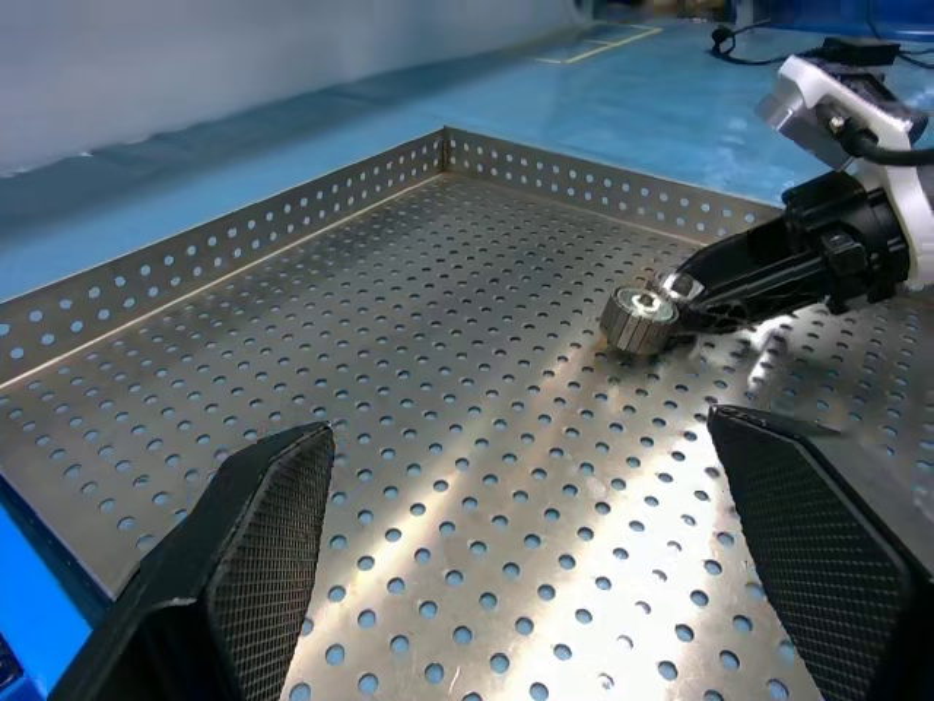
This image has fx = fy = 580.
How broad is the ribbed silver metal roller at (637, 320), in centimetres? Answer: Around 3.7 centimetres.
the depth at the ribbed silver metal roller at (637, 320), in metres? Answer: Around 0.294 metres.
